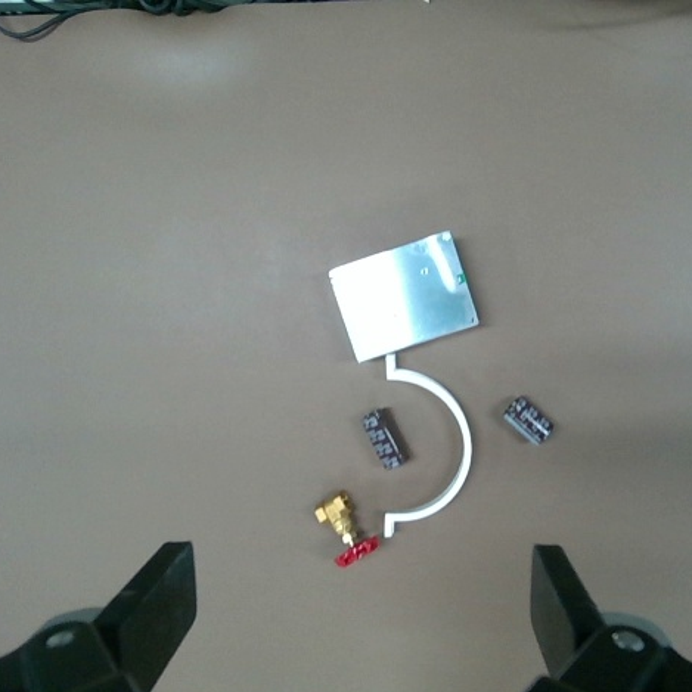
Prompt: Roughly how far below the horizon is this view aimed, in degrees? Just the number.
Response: 79

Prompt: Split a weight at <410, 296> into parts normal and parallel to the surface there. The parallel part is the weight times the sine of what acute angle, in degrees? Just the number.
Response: 1

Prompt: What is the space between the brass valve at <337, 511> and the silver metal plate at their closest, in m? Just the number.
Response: 0.150

